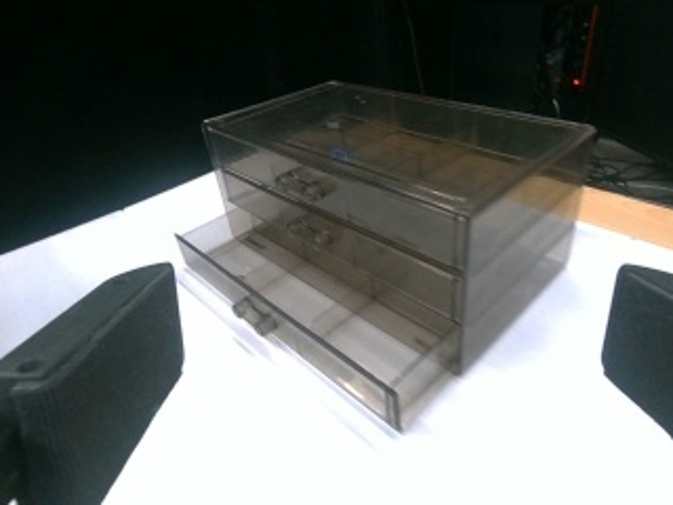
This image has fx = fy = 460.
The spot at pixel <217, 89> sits 106.8 centimetres from the camera.
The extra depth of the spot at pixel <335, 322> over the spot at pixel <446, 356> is 4.9 centimetres.
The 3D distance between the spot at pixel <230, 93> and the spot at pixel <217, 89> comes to 3.7 centimetres.
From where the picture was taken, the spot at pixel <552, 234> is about 28.0 centimetres away.
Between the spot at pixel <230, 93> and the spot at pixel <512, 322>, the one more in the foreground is the spot at pixel <512, 322>.
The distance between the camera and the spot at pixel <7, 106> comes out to 78.7 centimetres.
